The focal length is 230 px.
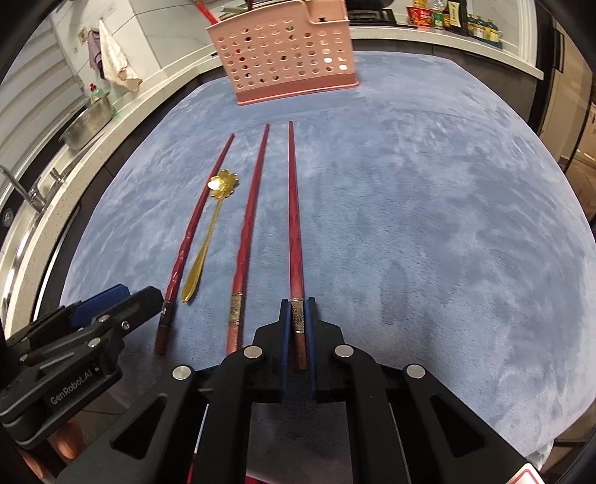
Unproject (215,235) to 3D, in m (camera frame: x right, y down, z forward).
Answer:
(-0.065, -0.011, 0.170)

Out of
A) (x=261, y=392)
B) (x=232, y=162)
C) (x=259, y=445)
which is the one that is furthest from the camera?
(x=232, y=162)

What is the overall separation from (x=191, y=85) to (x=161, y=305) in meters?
0.783

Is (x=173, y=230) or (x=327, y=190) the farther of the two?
(x=173, y=230)

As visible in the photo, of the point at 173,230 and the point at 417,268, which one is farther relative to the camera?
the point at 173,230

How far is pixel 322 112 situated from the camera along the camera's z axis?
0.231m

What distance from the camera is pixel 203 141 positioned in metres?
0.262

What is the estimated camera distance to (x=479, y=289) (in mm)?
104

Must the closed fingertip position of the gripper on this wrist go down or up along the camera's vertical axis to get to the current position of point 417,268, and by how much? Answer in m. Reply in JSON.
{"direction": "up", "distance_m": 0.026}

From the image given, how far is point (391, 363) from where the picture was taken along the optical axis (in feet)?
0.329

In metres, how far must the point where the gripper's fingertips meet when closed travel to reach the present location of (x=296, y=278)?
0.021

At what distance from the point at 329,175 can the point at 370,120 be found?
98mm

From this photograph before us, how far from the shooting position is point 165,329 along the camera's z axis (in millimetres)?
137

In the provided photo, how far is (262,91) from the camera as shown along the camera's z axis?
0.907ft

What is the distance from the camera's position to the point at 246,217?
0.168 metres

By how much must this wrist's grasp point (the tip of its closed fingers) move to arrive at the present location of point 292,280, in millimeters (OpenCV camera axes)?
(-5, -19, 6)

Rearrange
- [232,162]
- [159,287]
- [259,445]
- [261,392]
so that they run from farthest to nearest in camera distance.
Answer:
[232,162] → [159,287] → [259,445] → [261,392]

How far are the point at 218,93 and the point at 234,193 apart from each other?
0.359 metres

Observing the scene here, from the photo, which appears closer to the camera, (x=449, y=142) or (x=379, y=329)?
(x=379, y=329)

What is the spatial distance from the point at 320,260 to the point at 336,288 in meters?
0.021

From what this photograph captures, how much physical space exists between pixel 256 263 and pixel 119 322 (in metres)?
0.095

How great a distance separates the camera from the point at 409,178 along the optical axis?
155 millimetres

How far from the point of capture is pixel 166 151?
0.285 meters

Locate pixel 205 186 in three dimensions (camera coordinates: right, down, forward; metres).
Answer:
(-0.090, -0.061, 0.202)

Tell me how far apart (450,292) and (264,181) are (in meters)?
0.162

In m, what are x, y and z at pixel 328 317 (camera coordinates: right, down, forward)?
(0.016, 0.036, 0.121)

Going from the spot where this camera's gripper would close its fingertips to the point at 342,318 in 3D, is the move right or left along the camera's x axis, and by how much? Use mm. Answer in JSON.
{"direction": "right", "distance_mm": 22}
